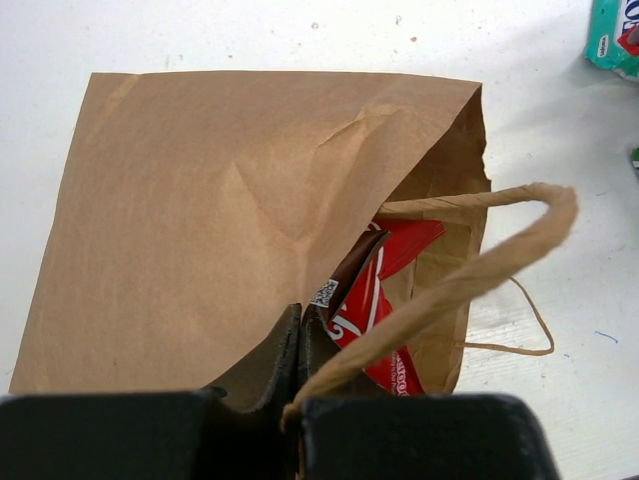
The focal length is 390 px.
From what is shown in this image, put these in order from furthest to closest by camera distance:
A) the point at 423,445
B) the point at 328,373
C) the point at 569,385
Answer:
1. the point at 569,385
2. the point at 328,373
3. the point at 423,445

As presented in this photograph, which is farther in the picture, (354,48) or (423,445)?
(354,48)

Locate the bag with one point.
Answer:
(199, 199)

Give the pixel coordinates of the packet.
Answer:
[374, 309]

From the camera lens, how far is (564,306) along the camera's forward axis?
392 millimetres

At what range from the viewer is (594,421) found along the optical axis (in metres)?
0.384

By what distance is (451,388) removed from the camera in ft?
1.204

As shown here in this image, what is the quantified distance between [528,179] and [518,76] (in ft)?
0.365

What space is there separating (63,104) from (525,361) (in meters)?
0.564

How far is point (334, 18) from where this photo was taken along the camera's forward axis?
0.421 metres

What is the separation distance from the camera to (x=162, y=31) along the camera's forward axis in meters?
0.428

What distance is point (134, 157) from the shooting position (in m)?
0.284

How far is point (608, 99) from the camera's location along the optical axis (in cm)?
40.4

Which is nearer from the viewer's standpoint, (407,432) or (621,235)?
(407,432)

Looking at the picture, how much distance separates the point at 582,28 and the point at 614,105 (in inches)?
3.52

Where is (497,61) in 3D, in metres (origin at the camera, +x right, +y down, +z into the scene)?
(0.183, -0.194, 0.411)

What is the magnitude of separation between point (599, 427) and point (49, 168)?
0.635m

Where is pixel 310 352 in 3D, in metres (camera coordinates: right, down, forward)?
(-0.004, 0.027, 0.096)

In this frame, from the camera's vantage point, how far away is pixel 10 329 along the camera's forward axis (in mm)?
411
